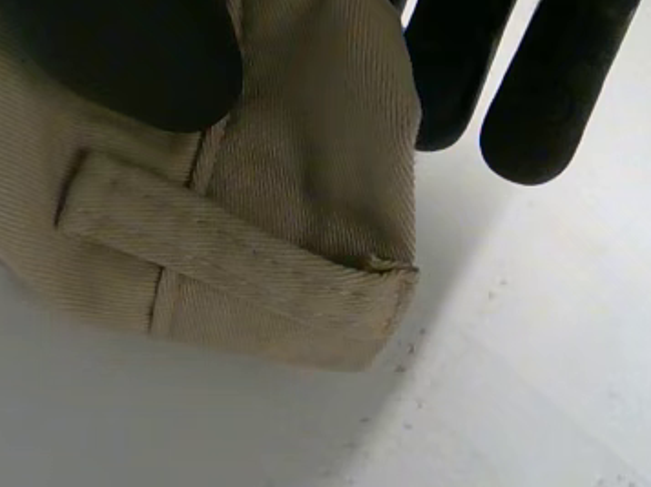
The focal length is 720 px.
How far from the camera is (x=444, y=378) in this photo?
0.153 m

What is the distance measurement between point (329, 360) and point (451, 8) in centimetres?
6.4

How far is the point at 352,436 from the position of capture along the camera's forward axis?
0.135 metres

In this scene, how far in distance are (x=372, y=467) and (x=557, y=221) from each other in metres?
0.106

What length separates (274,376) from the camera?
13.5 cm

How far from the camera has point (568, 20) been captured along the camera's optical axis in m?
0.114

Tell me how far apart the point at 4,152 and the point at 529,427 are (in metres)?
0.115

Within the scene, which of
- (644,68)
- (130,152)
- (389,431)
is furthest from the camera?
(644,68)

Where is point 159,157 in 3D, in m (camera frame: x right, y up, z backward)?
(-0.026, 0.013, -0.111)

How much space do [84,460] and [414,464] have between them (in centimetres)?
5.9

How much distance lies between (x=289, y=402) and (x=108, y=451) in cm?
3.3

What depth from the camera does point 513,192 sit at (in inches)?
8.25

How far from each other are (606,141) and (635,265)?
6.3 cm

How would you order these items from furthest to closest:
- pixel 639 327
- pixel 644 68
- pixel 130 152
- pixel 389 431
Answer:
pixel 644 68, pixel 639 327, pixel 389 431, pixel 130 152

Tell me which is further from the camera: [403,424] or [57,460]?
[403,424]

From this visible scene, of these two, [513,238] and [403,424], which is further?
[513,238]

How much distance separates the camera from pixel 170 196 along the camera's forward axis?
11.0cm

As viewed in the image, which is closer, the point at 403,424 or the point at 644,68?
the point at 403,424

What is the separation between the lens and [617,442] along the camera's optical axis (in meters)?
0.164

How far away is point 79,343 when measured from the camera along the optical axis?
0.123 meters

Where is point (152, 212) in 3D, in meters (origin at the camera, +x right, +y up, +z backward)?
(-0.027, 0.005, -0.110)

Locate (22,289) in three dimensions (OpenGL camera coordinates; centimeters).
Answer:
(-5.2, -0.8, -12.4)

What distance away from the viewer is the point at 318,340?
0.391ft
